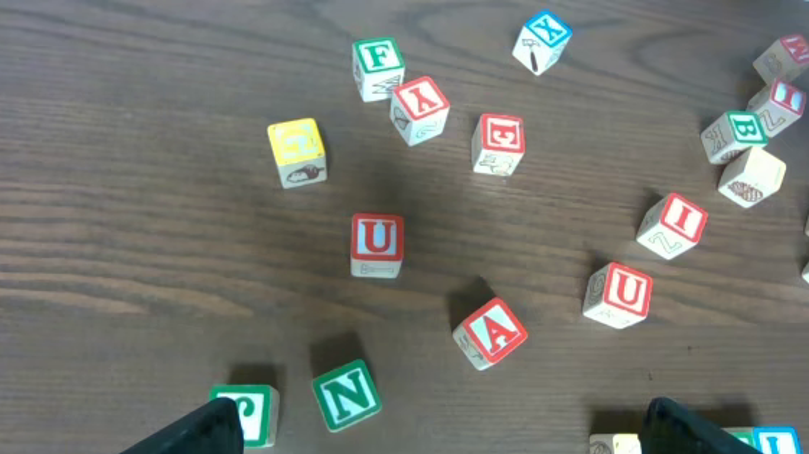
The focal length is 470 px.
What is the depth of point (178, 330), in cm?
27.0
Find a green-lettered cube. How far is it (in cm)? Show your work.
Location: (737, 134)
Edges: (722, 114), (741, 153)
Span in pixels = √((741 - 722)² + (153 - 114)²) = 43 px
Real span ≈ 3.5 cm
Distance from the camera = focal length · real span / span in pixels = 470 · 3.5 / 43 = 38.3 cm
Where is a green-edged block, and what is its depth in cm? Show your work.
Location: (345, 389)
Edges: (335, 369), (358, 422)
Span in pixels = √((358 - 335)² + (422 - 369)²) = 58 px
Real span ≈ 3.0 cm
Distance from the camera = focal length · real span / span in pixels = 470 · 3.0 / 58 = 24.3 cm
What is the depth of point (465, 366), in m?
0.29
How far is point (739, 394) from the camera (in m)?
0.32
